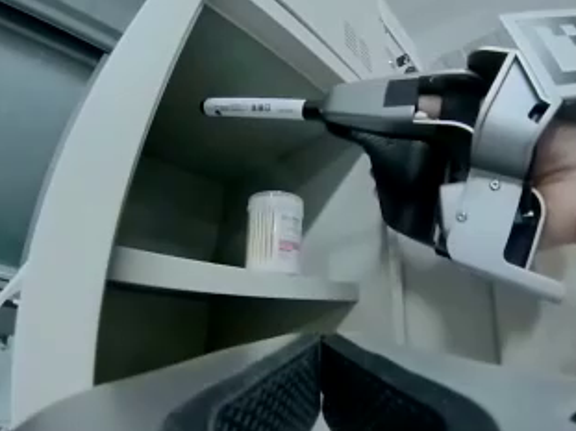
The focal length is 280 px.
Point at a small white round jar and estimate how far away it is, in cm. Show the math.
Position in the image: (273, 226)
Opposite edges: (247, 232), (302, 232)
Apparent size = 302 - 247 = 55 px
Real size: about 5.2 cm
Distance from the camera = focal length * real size / apparent size = 280 * 5.2 / 55 = 26.5 cm
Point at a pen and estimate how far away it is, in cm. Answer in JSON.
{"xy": [258, 106], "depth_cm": 20.5}
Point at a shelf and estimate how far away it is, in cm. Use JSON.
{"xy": [213, 272], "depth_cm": 18.8}
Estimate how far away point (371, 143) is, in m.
0.20
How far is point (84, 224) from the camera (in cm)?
8.9
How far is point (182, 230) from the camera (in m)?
0.52
